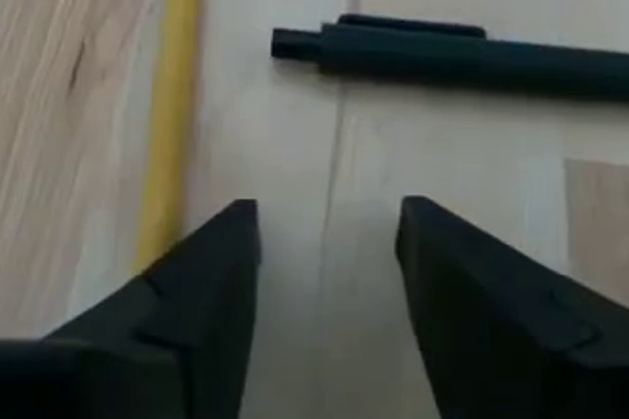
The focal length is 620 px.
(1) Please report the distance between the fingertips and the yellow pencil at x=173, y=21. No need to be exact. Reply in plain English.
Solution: From the fingertips, the distance to the yellow pencil at x=173, y=21 comes to 54 mm.
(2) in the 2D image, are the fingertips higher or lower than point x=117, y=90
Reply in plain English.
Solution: The fingertips are lower in the 2D image.
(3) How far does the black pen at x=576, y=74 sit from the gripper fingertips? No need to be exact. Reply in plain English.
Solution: The distance from the fingertips to the black pen at x=576, y=74 is 55 mm.
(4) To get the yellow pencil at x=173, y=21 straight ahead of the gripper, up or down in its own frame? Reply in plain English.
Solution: In the gripper frame, pointing straight at the yellow pencil at x=173, y=21 requires the gripper to move up.
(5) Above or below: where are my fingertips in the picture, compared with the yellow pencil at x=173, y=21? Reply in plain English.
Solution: The fingertips appear below the yellow pencil at x=173, y=21 in the picture.
